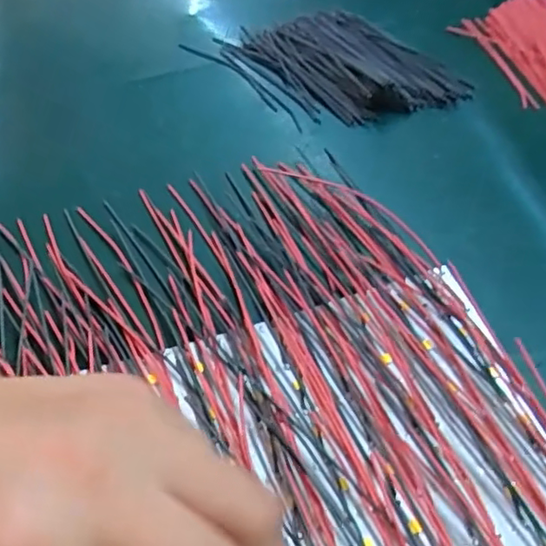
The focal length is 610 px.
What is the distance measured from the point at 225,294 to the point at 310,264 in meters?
0.04

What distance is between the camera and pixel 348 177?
34.6cm

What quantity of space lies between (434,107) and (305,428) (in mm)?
238

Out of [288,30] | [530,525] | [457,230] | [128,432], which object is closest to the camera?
[128,432]

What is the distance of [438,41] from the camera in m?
0.43

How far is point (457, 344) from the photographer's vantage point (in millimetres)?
261

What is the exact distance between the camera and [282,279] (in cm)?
29.4

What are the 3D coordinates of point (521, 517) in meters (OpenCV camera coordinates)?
(0.090, 0.088, 0.210)

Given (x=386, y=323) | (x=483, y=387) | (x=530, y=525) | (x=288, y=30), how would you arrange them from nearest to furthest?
(x=530, y=525)
(x=483, y=387)
(x=386, y=323)
(x=288, y=30)

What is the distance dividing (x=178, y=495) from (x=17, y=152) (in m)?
0.39

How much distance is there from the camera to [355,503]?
21.8cm

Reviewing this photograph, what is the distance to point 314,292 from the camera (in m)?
0.29

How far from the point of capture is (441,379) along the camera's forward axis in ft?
0.82

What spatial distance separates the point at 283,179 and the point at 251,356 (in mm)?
117

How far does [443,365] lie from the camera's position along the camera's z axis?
25.4cm

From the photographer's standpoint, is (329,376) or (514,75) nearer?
(329,376)

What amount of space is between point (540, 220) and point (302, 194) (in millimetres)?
125

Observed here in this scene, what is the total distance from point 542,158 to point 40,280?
27.6cm

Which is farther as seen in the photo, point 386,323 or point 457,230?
point 457,230

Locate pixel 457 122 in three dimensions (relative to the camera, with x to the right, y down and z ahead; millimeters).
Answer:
(112, -90, 376)

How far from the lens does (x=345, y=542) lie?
209 millimetres

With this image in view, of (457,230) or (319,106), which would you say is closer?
(457,230)

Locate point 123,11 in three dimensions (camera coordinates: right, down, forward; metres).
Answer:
(-0.120, -0.209, 0.520)
